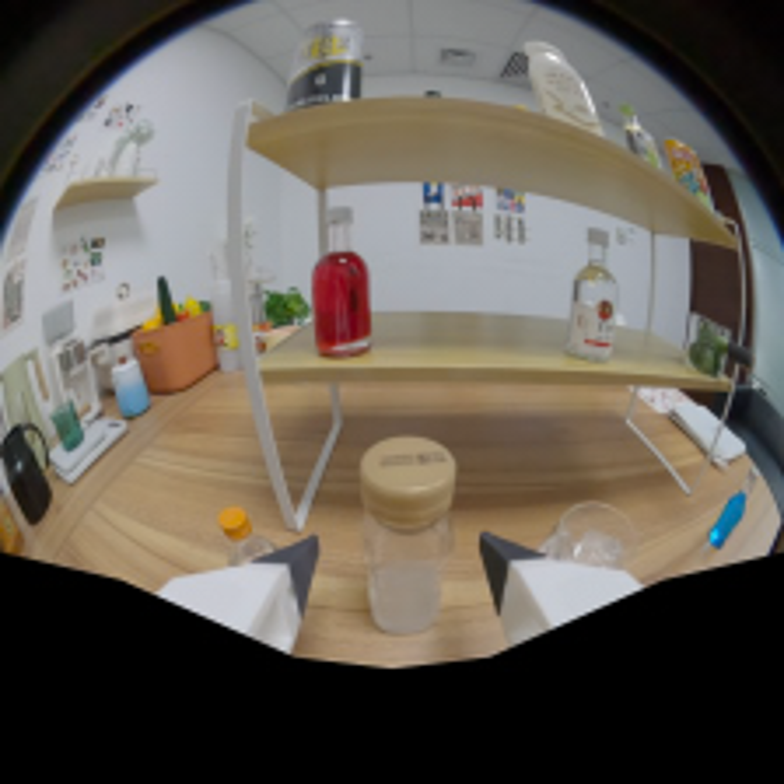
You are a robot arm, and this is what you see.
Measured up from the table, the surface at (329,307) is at 19.4cm.
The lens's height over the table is 22.2cm.
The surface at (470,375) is 15.5cm above the table.
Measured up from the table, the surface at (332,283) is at 21.0cm.
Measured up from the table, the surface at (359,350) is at 16.4cm.
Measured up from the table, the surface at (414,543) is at 11.8cm.
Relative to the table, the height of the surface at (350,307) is 19.3cm.
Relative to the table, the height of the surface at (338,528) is 0.0cm.
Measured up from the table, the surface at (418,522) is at 13.1cm.
